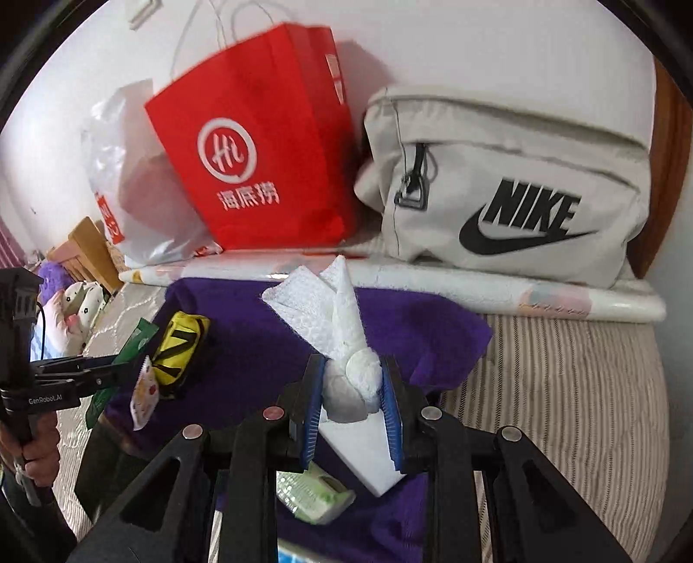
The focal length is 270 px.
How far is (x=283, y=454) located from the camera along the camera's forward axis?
0.205 feet

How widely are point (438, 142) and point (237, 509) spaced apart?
0.258 metres

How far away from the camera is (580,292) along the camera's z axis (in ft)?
0.611

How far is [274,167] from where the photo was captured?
0.256 meters

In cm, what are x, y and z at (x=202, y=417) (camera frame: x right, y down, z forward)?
(-14.5, 11.9, 21.0)

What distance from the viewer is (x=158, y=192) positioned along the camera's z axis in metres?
0.307

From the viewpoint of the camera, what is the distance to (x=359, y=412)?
0.106 meters

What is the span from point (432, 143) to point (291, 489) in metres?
0.277

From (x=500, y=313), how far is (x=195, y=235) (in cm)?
43.7

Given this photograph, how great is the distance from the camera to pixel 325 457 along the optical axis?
0.172 meters

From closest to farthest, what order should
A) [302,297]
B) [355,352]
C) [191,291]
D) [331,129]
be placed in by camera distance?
[355,352] < [302,297] < [331,129] < [191,291]

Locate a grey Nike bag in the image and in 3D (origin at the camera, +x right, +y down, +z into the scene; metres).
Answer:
(511, 190), at (0.134, -0.087, 0.182)

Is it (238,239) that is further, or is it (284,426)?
(238,239)

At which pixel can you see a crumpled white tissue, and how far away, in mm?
(328, 320), 127 mm

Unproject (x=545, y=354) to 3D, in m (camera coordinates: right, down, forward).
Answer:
(0.179, 0.055, 0.194)

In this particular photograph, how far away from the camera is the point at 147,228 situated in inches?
12.33

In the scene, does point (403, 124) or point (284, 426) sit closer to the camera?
point (284, 426)

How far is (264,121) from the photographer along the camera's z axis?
0.215m

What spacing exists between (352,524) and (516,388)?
168mm
